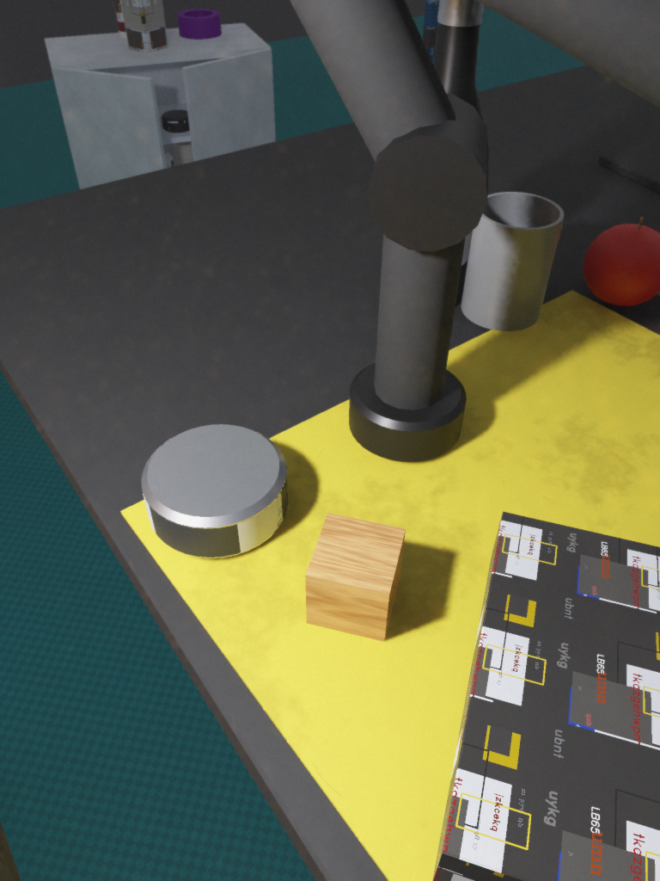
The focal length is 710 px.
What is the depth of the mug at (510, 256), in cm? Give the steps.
Real size ~ 11.1 cm
Endpoints: (491, 329), (527, 193)
Size in pixels = sqrt((527 - 491)**2 + (329 - 193)**2) = 141 px
Depth = focal length * real size / size in pixels = 710 * 11.1 / 141 = 55.9 cm
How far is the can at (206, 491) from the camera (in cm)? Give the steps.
Real size ~ 8.1 cm
Endpoints: (144, 498), (286, 484)
Size in pixels = sqrt((286 - 144)**2 + (498 - 484)**2) = 143 px
Depth = focal length * real size / size in pixels = 710 * 8.1 / 143 = 40.2 cm
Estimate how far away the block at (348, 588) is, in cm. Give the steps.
Real size ~ 6.0 cm
Endpoints: (339, 631), (365, 520)
Size in pixels = sqrt((365 - 339)**2 + (631 - 520)**2) = 114 px
Depth = focal length * real size / size in pixels = 710 * 6.0 / 114 = 37.4 cm
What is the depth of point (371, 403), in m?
0.459
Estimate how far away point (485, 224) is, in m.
0.539
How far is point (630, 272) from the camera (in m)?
0.571
